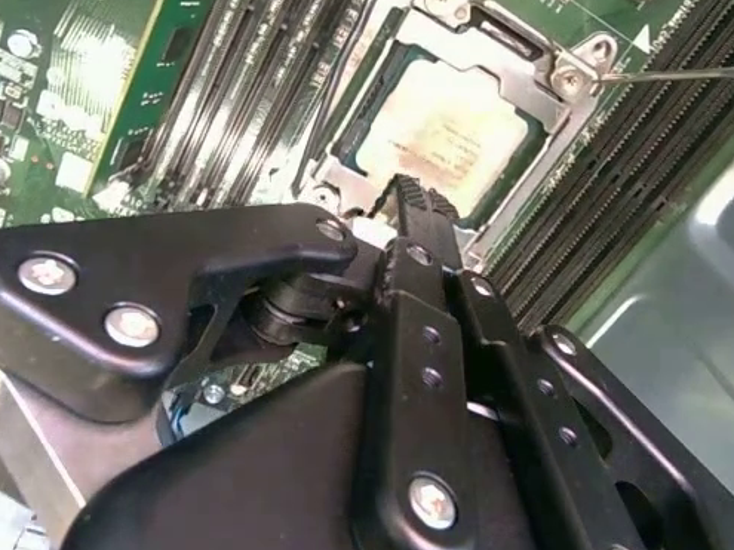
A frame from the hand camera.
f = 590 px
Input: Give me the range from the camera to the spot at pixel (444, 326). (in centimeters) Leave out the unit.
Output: 9.7
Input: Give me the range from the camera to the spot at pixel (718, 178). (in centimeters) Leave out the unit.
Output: 19.6
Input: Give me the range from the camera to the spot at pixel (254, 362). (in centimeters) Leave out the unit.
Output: 10.5
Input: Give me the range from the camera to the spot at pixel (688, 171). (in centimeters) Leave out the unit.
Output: 19.3
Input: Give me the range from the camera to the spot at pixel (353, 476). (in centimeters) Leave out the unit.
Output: 6.9
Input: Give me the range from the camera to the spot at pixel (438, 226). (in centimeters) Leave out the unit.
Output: 14.5
